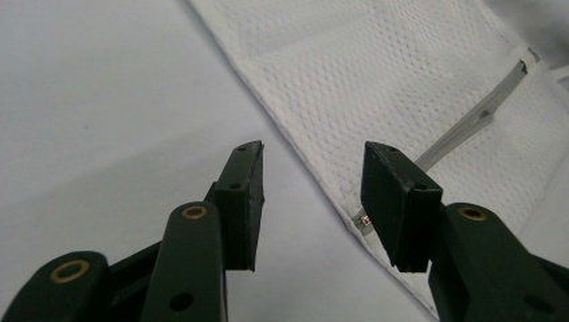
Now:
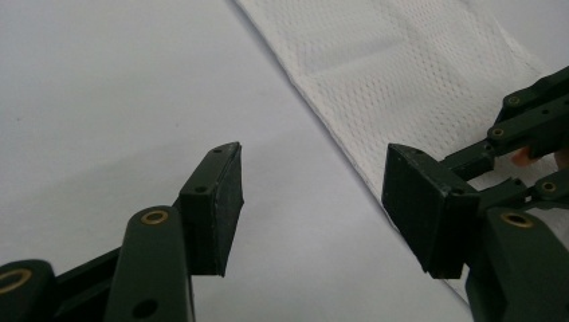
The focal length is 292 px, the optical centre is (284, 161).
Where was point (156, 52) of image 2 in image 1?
[56, 36]
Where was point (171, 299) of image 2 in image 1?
on the gripper
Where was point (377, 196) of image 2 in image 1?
[330, 196]
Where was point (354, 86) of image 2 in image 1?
[309, 69]
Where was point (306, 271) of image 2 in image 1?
[245, 293]
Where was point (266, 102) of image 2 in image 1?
[200, 93]
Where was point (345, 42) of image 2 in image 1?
[299, 16]
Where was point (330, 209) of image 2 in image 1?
[276, 217]
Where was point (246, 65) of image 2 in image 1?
[176, 48]
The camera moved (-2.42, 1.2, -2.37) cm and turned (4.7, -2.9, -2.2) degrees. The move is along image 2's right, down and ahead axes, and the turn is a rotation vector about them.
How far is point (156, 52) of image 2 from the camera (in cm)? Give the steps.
Same point in image 1: (56, 36)
Lens distortion: small
With the camera's turn undone = (56, 36) rotated by (-4.7, 2.9, 2.2) degrees = (90, 60)
Parallax in x = 90 - 156 = -66 px
Pixels from centre = 90 - 284 = -194 px
Depth = (focal length × move right - pixels from centre × move ahead) / parallax = (292 × (-2.42) - (-194) × (-2.37)) / (-66) = (-706.64 - 459.78) / (-66) = -1166.42 / (-66) = 17.7 cm
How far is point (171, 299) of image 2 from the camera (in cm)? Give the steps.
Same point in image 1: it moves with the camera, so can't triangulate
Depth by eye ≈ 4.9 cm
